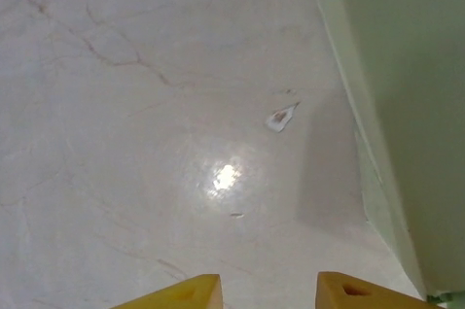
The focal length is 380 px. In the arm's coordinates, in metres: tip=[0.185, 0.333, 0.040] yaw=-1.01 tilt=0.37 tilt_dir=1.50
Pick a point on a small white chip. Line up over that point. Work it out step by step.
Small white chip: at (281, 118)
Going straight down, the gripper lands at: (295, 241)
Offset right in the picture ≈ -0.004 m
Offset up in the picture ≈ 0.039 m
Picture right, in the arm's axes = (cos(yaw), sin(yaw)) = (cos(-1.01), sin(-1.01)) = (0.532, -0.847)
Picture up, in the arm's axes = (-sin(yaw), cos(yaw)) = (0.847, 0.532)
Move = offset right × picture right + offset up × picture up = -0.004 × (0.532, -0.847) + 0.039 × (0.847, 0.532) = (0.031, 0.024) m
New position = tip + move = (0.185, 0.333) + (0.031, 0.024) = (0.216, 0.357) m
Length of the move = √(0.031² + 0.024²) = 0.039 m
Lined up already (within 0.02 m)? 0.039 ≥ 0.02, so no
